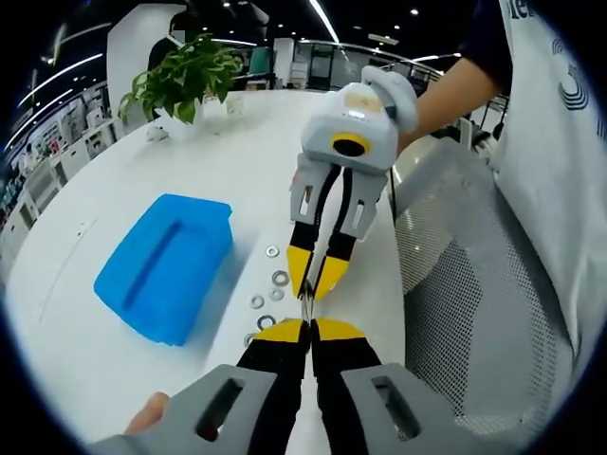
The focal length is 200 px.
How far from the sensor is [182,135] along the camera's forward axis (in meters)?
0.520

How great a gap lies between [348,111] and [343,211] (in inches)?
3.55

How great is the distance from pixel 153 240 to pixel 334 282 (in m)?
0.240

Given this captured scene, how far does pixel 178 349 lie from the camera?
0.144 m

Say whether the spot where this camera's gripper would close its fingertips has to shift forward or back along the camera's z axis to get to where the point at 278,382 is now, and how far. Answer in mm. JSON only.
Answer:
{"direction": "back", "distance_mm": 63}

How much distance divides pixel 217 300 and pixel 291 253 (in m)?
0.101

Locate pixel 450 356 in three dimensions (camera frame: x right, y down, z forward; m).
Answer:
(0.158, 0.142, 0.147)

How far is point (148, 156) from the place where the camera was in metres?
0.432

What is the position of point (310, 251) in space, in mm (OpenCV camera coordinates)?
(2, 19, 173)

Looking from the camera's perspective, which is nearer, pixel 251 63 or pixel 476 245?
pixel 476 245

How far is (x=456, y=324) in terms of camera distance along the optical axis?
0.166 m

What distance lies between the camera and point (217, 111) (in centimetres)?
78.8

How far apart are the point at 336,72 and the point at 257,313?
666.9 centimetres

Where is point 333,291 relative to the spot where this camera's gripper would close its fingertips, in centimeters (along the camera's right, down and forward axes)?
(2.5, 1.1, 9.9)

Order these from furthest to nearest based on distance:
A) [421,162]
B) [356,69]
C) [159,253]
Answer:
[356,69] → [421,162] → [159,253]

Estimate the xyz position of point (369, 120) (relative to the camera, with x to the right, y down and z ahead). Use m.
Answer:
(0.039, -0.068, 0.109)

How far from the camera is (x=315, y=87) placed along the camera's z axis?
16.939ft

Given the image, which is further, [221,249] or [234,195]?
[234,195]

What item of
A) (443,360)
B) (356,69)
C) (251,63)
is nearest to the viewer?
(443,360)

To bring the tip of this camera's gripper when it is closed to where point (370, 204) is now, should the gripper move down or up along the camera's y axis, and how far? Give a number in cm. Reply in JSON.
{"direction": "up", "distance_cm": 8.1}

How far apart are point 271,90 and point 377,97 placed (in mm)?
1745

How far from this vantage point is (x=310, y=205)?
0.176 meters

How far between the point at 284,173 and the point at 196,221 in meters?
0.197

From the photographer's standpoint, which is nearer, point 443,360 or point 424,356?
point 443,360

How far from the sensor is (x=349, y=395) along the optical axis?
0.141 feet

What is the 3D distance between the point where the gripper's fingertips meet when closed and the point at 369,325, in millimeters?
104

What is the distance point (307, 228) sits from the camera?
17.5cm
